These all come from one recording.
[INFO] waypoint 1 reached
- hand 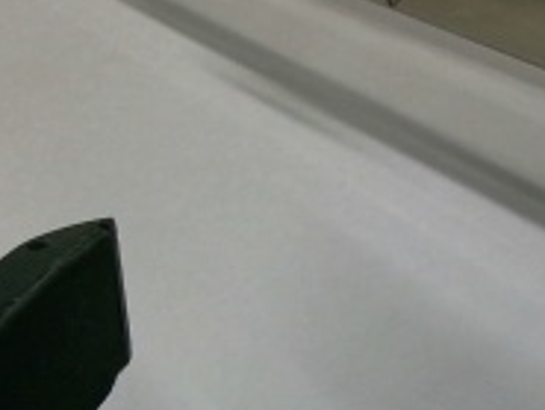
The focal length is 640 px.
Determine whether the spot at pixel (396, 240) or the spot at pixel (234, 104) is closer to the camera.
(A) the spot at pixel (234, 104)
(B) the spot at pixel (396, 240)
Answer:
(B)
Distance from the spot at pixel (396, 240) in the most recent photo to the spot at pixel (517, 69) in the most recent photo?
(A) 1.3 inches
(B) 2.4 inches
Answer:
(B)
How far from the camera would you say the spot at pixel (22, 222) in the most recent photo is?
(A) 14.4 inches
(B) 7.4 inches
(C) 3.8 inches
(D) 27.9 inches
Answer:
(B)
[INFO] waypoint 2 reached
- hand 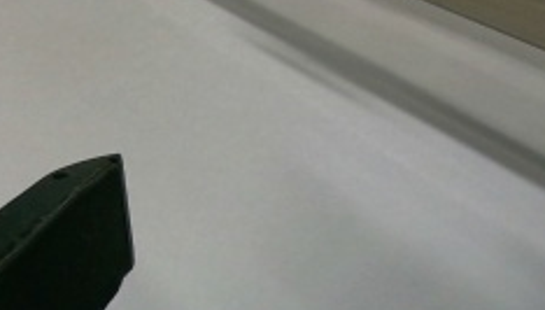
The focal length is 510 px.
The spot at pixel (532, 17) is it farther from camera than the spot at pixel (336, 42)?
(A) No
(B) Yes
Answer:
(A)
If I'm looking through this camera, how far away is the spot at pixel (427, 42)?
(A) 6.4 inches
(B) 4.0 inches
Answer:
(A)
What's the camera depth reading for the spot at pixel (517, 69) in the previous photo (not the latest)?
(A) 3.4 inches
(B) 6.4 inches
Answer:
(B)
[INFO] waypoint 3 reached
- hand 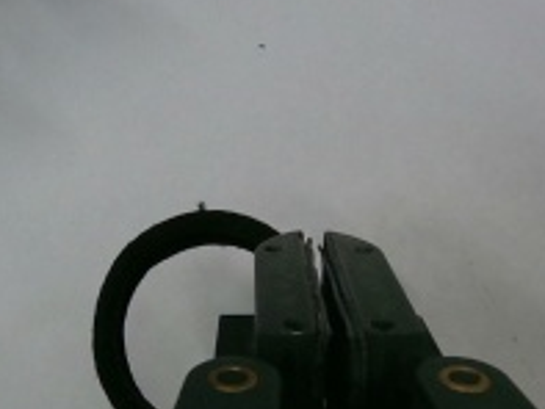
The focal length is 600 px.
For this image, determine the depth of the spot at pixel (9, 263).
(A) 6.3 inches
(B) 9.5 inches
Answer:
(A)
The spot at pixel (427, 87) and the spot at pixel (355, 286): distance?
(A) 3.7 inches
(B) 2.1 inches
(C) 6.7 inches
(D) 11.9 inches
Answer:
(A)
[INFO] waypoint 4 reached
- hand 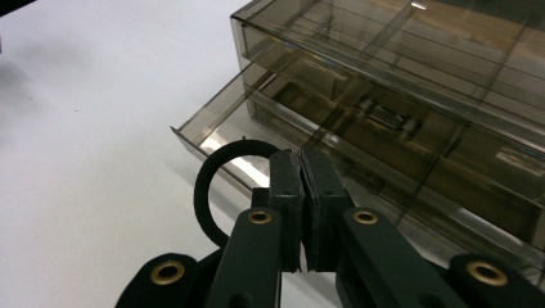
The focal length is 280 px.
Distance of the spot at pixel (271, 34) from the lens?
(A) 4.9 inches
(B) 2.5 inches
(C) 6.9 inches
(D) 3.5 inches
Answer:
(C)
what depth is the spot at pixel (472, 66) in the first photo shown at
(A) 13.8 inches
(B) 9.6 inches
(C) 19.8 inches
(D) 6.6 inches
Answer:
(D)
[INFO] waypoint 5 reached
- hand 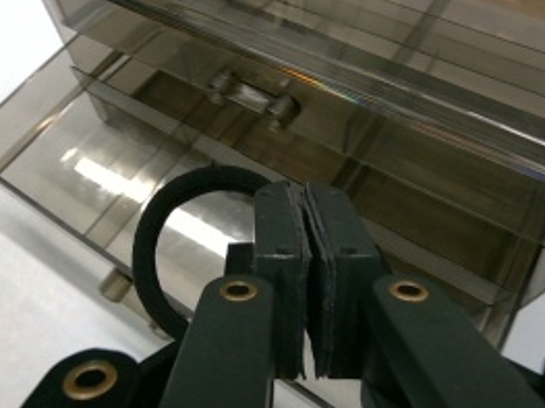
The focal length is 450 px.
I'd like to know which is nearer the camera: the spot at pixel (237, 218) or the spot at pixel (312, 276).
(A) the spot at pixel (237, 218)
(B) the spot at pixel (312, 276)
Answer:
(B)
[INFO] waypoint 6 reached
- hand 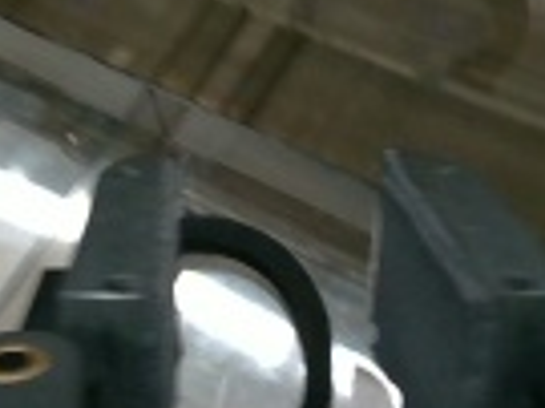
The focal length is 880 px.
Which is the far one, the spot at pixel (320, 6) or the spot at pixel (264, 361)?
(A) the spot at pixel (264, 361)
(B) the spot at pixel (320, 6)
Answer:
(A)
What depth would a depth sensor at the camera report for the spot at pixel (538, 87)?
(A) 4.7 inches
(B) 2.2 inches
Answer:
(A)
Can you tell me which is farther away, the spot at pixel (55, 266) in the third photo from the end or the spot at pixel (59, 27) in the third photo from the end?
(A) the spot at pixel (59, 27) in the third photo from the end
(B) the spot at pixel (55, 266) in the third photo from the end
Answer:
(A)
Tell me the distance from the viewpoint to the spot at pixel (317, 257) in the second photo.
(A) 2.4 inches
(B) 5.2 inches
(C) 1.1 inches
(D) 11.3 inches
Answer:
(B)
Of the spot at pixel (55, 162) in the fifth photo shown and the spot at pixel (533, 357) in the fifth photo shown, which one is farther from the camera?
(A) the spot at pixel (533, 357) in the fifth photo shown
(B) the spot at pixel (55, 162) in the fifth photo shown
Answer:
(B)
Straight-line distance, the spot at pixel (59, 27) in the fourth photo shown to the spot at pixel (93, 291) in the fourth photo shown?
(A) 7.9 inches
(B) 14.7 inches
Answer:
(B)
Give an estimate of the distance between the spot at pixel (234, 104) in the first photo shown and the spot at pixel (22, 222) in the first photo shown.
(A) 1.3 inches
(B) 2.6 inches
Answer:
(B)
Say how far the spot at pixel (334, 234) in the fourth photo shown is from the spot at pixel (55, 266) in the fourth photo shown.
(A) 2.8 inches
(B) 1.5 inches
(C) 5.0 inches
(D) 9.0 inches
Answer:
(D)
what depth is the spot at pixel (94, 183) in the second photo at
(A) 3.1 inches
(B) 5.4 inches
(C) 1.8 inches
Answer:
(A)
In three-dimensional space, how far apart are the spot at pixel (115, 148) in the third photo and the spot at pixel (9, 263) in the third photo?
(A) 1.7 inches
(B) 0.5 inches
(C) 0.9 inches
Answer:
(A)
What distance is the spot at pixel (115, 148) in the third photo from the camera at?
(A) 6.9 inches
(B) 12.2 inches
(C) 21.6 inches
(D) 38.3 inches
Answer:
(A)
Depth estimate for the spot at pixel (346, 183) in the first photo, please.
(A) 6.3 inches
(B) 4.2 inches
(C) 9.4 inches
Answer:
(A)
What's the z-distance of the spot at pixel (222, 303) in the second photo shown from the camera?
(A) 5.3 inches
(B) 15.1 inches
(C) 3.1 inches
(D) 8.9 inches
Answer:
(A)
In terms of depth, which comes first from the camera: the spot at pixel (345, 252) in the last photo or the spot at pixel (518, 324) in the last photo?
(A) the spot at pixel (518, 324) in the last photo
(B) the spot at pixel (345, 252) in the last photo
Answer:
(A)
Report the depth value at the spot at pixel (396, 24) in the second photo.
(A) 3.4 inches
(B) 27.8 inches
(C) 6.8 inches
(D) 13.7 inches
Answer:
(C)
